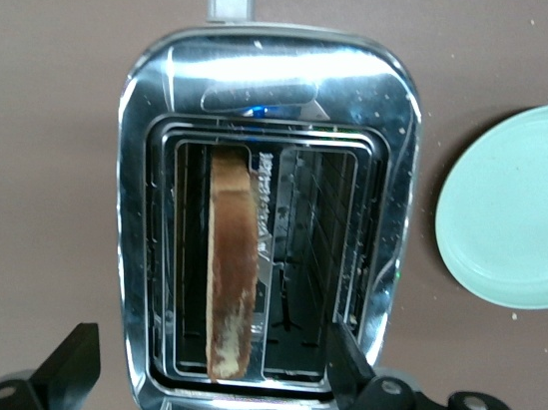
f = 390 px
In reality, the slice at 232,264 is 2.0 cm wide.
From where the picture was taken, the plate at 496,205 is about 36.8 cm away.
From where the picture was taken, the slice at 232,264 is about 15.5 cm away.
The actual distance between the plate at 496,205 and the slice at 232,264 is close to 32.8 cm.
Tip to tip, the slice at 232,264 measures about 10.9 cm.
